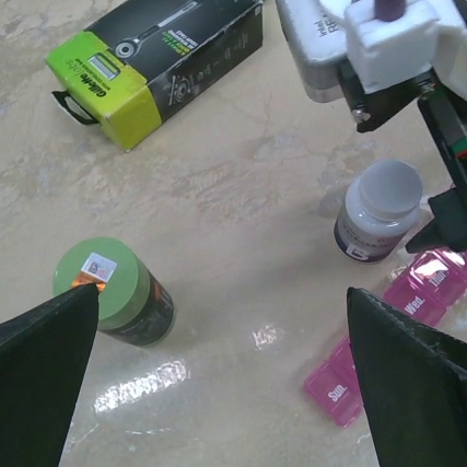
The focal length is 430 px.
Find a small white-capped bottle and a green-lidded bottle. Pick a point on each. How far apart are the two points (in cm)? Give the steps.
Small white-capped bottle: pixel (380, 211), depth ~ 26.7 cm
Green-lidded bottle: pixel (136, 307), depth ~ 24.5 cm
Difference in the image plane ~ 15.8 cm
Depth difference = 26.7 - 24.5 = 2.2 cm
Straight-line distance = sqrt(difference in the image plane**2 + depth difference**2) = sqrt(15.8**2 + 2.2**2) = 16.0 cm
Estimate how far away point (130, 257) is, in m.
0.24
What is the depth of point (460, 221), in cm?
15.2
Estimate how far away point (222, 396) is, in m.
0.31
